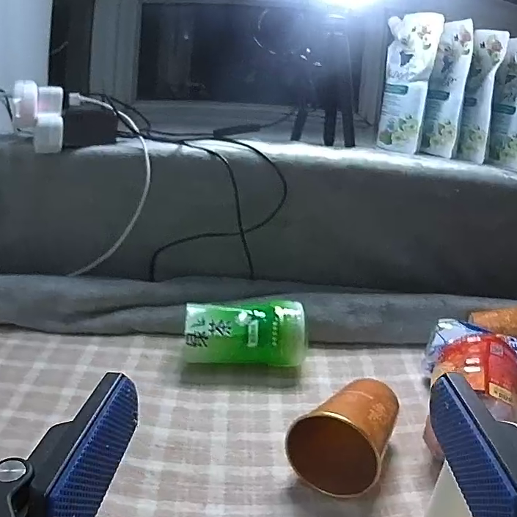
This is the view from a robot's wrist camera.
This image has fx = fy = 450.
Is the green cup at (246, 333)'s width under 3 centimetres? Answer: no
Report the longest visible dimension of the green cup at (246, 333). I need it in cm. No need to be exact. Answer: It's 11 centimetres long.
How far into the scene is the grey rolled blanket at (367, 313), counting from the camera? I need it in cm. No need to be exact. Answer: That's 49 centimetres.
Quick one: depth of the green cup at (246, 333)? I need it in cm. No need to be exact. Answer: Roughly 41 centimetres.
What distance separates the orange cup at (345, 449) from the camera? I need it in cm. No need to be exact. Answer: Roughly 33 centimetres from the viewpoint.
